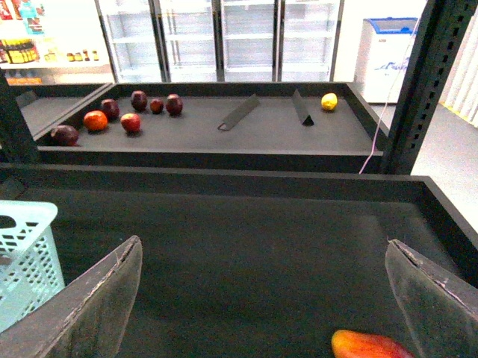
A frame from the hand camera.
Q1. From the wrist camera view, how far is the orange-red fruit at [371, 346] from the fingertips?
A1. Roughly 436 millimeters.

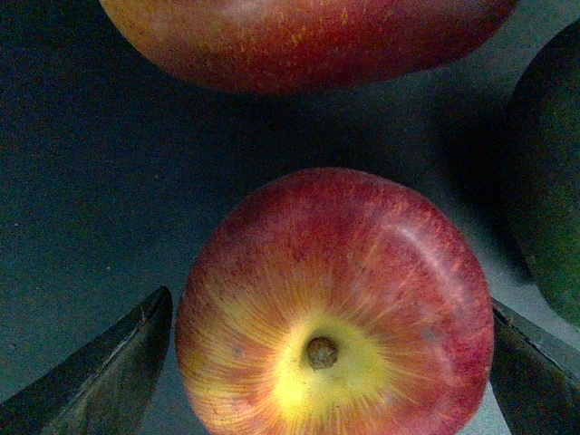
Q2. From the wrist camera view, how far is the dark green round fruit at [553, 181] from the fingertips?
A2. Roughly 65 millimeters.

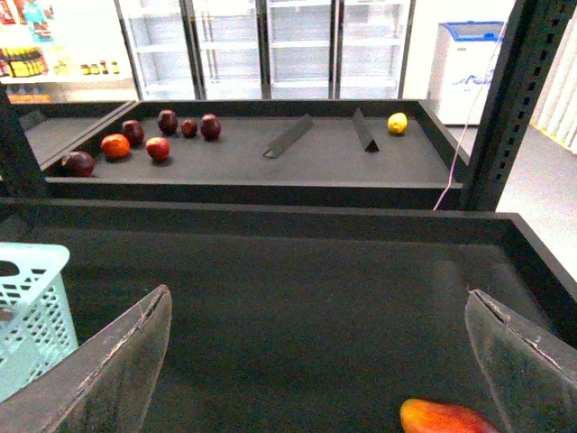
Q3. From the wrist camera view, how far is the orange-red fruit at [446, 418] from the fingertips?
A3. Roughly 436 millimeters.

